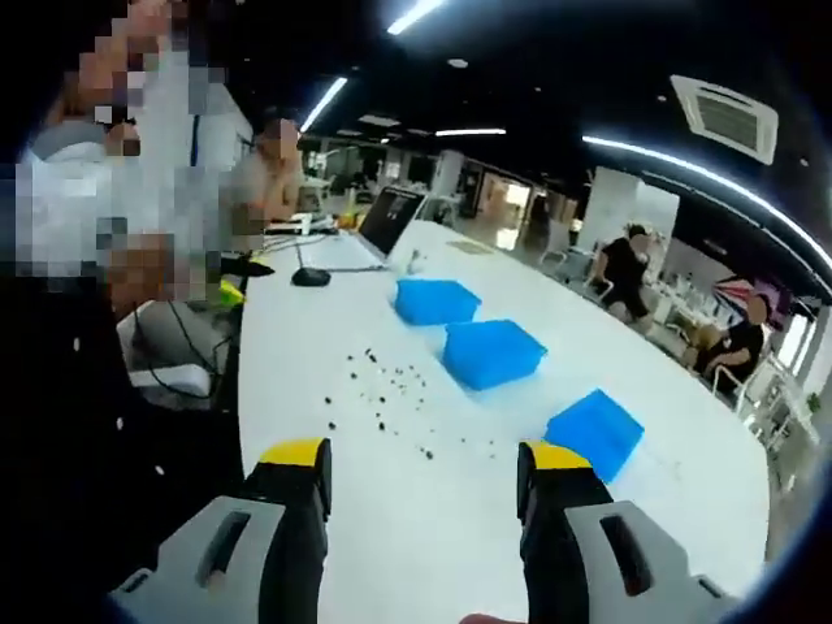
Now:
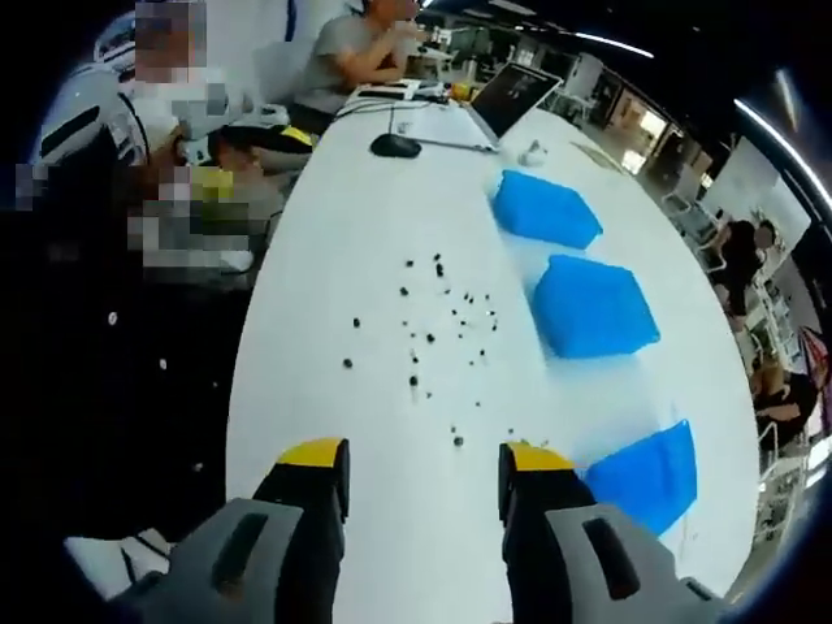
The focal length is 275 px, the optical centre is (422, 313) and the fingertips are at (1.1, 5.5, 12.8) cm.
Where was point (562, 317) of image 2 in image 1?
[469, 365]
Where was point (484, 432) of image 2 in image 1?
[443, 447]
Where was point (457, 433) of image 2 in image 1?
[426, 451]
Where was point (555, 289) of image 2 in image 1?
[458, 348]
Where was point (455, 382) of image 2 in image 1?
[411, 421]
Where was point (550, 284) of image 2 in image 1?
[452, 346]
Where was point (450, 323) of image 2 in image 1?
[392, 388]
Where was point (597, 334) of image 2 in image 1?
[499, 367]
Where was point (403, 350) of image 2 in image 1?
[367, 410]
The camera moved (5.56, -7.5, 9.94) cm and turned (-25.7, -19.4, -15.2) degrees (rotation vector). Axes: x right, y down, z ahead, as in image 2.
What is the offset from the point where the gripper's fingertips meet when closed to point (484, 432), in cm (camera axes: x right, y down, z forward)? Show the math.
Same point in image 1: (443, 447)
Lens distortion: small
With the camera's turn undone = (443, 447) rotated by (25.7, 19.4, 15.2) degrees = (516, 332)
Parallax in y = 332 − 432 = -100 px
Pixels from centre = 332 − 313 = 19 px
Depth = (focal length × move down − pixels from centre × move ahead) / parallax = (275 × (-7.5) − 19 × 9.94) / (-100) = (-2062.5 − 188.86) / (-100) = -2251.36 / (-100) = 22.5 cm
Right of the camera ≈ 5.5 cm
Down from the camera ≈ 10.6 cm
Offset = (right, down, depth) − fingertips = (5.5, 10.6, 22.5) − (1.1, 5.5, 12.8) = (4.4, 5.1, 9.7) cm
Between the fingers? no
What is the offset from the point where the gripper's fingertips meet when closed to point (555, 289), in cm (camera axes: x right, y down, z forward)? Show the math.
Same point in image 1: (458, 348)
Lens distortion: too large to triangulate
Depth ≈ 28.7 cm
Right of the camera ≈ 15.1 cm
Down from the camera ≈ -2.8 cm
Offset = (right, down, depth) − fingertips = (15.1, -2.8, 28.7) − (1.1, 5.5, 12.8) = (14.0, -8.3, 15.9) cm
Between the fingers? no
